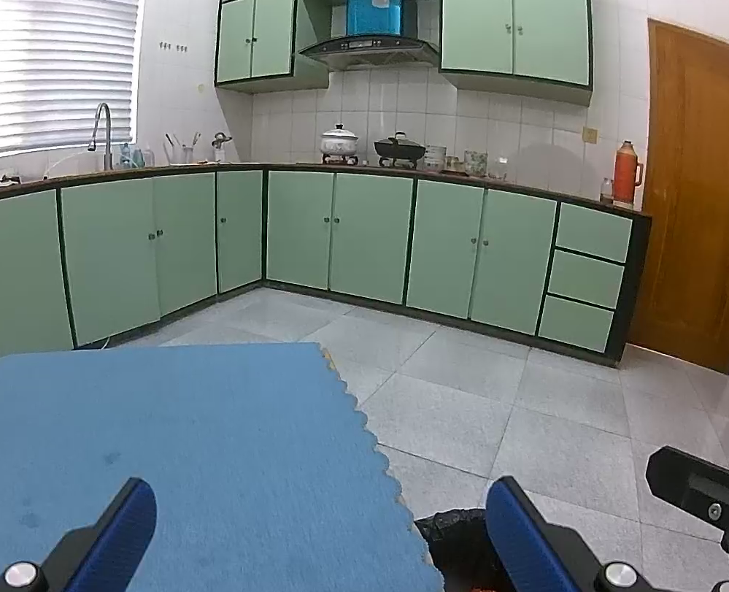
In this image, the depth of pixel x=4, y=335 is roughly 1.3 meters.
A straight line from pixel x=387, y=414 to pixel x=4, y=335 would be 1.5 meters long.
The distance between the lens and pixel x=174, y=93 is 2.5 meters.
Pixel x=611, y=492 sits 1.1 meters from the camera.
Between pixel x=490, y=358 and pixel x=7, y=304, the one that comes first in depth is pixel x=7, y=304.
